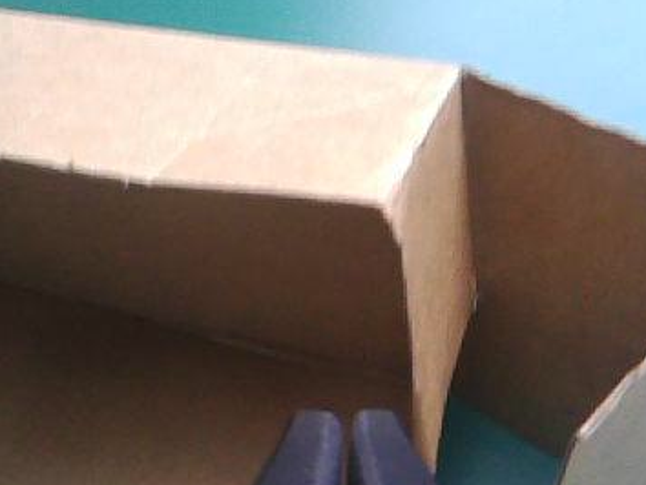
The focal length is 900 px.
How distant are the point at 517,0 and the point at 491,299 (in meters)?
0.299

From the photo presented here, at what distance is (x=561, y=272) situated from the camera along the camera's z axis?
1.048 feet

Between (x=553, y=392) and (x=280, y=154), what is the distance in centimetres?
17.2

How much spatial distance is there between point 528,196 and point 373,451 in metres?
0.214

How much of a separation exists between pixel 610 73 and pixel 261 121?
1.080 feet

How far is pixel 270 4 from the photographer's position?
1.999 ft

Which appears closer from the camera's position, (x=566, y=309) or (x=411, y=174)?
(x=411, y=174)

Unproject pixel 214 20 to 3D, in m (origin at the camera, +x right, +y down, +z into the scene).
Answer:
(-0.073, -0.148, 0.604)

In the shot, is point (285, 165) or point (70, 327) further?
point (70, 327)

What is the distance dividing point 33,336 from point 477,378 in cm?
22.4

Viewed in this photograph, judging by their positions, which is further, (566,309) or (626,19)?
(626,19)

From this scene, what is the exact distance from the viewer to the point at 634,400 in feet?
0.742

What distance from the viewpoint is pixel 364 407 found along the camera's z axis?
41.6 cm

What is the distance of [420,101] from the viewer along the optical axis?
271mm

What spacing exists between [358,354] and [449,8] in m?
0.284

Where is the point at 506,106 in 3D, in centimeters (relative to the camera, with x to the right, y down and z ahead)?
(5.8, -4.3, 28.4)

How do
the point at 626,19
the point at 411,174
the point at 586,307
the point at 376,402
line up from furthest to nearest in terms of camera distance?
the point at 626,19 → the point at 376,402 → the point at 586,307 → the point at 411,174

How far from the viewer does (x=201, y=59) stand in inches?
11.62

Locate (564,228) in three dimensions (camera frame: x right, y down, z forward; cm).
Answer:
(8.2, -0.5, 30.5)

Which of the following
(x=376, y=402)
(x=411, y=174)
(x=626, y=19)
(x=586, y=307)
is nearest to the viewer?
(x=411, y=174)

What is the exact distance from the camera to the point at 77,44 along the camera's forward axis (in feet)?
1.010

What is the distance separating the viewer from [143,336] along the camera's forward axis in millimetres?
453

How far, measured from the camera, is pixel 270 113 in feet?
0.898
